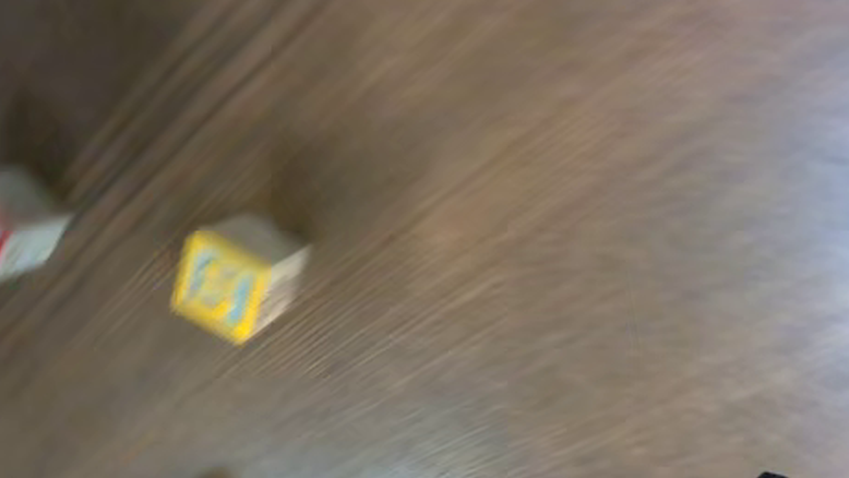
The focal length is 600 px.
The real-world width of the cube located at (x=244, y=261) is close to four centimetres.
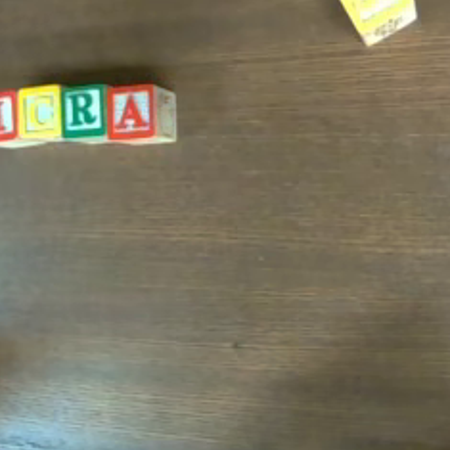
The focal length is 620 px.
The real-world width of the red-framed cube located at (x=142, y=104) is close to four centimetres.
